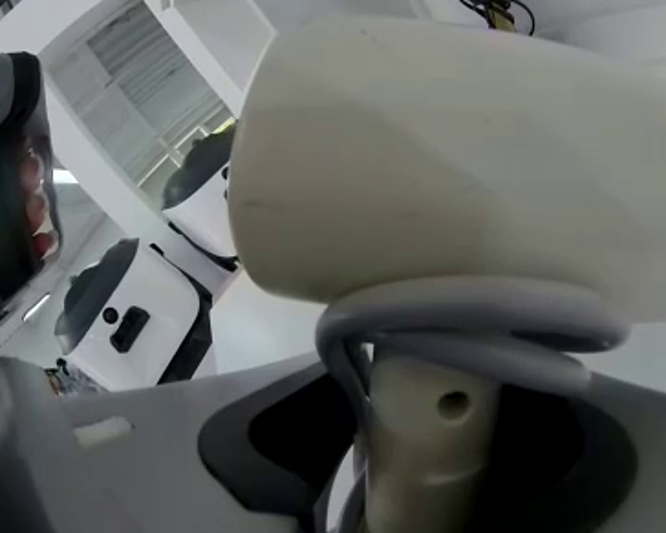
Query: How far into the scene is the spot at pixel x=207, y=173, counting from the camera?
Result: 39.5 inches
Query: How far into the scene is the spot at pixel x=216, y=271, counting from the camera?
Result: 51.1 inches
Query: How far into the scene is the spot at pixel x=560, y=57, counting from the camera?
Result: 1.3 inches
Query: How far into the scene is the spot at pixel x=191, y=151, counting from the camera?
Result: 39.5 inches
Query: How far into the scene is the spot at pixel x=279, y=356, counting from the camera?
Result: 12.6 inches
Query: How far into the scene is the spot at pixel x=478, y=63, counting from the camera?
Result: 1.5 inches
